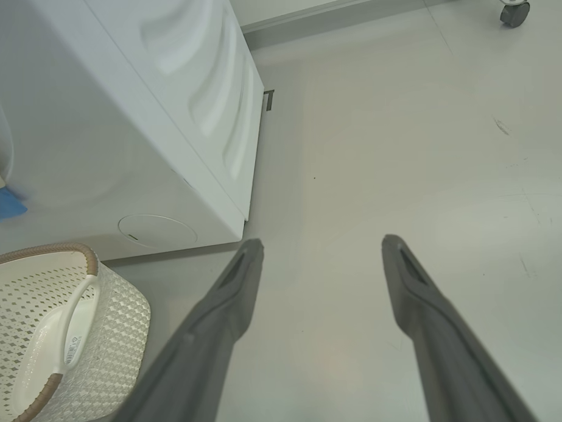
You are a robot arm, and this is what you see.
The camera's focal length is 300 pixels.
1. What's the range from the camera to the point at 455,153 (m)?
0.475
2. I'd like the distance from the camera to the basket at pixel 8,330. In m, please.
0.532
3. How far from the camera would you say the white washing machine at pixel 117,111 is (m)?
0.289
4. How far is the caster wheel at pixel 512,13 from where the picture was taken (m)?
0.572
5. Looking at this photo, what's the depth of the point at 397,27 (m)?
0.718
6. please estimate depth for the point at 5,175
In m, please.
0.375
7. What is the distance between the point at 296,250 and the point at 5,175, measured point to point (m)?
0.368
